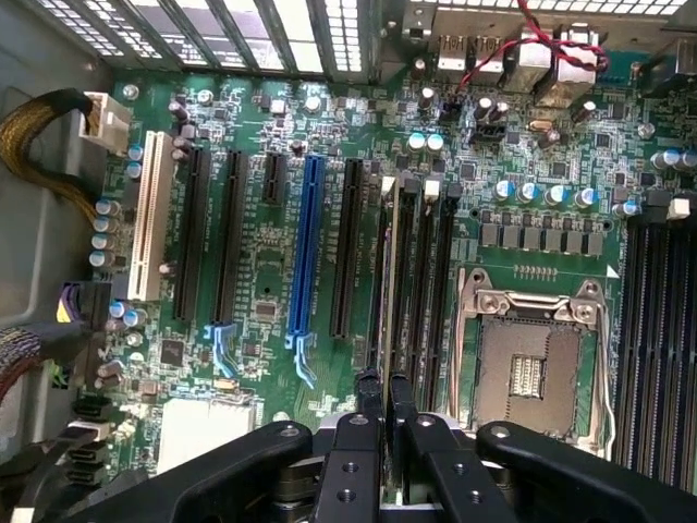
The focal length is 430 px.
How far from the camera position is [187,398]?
0.734 ft

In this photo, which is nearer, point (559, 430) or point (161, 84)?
point (559, 430)

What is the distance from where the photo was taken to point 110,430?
0.225 meters

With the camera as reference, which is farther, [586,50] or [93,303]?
[93,303]

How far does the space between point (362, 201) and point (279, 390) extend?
0.349 feet

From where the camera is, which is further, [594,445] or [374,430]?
[594,445]

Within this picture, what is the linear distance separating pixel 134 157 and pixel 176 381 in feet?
0.391

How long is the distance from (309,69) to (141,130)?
97 millimetres

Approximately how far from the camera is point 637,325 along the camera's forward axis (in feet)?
0.684

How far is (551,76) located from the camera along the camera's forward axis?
19.5cm

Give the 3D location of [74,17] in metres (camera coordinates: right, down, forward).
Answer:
(-0.120, -0.109, 0.186)

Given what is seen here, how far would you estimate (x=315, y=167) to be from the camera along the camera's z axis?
0.708ft

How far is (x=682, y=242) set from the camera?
209mm

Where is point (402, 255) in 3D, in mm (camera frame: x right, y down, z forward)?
(28, -5, 216)

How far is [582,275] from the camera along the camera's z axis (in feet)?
0.701

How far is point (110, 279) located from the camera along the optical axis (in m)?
0.228

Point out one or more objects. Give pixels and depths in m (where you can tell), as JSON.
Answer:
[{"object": "ram", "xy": [389, 282]}, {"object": "empty CPU socket", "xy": [534, 360], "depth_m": 0.212}]

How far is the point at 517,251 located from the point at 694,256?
0.085 m
